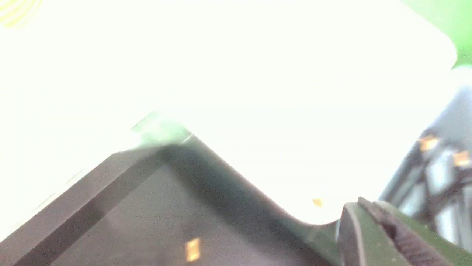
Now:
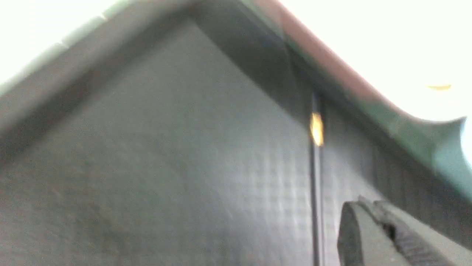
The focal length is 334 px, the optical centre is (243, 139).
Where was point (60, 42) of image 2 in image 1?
[64, 181]
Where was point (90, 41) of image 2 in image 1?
[88, 179]
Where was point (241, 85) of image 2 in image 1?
[201, 204]
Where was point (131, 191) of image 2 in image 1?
out of view
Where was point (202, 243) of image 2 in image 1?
out of view
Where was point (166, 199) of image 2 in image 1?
out of view
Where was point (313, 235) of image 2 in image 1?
out of view
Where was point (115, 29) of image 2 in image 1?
[108, 170]
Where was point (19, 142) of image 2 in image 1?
out of view
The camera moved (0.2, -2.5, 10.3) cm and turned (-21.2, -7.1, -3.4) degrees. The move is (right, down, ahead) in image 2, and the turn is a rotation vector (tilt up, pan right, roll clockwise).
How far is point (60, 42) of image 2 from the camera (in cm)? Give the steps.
In image 1: (64, 181)
Lens distortion: small
Corrected for the turn = (64, 181) rotated by (21.2, 7.1, 3.4) degrees = (112, 47)
Shift in x = 112 - 60 = 52 px
Pixels from centre = 112 - 243 = -131 px
Depth = (focal length * move right - pixels from centre * move ahead) / shift = (334 * 0.2 - (-131) * 10.3) / 52 = (66.8 - (-1349.3)) / 52 = 1416.1 / 52 = 27.2 cm
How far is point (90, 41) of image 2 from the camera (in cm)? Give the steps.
In image 1: (88, 179)
Lens distortion: small
Corrected for the turn = (88, 179) rotated by (21.2, 7.1, 3.4) degrees = (134, 46)
Shift in x = 134 - 90 = 44 px
Pixels from centre = 134 - 243 = -109 px
Depth = (focal length * move right - pixels from centre * move ahead) / shift = (334 * 0.2 - (-109) * 10.3) / 44 = (66.8 - (-1122.7)) / 44 = 1189.5 / 44 = 27.0 cm
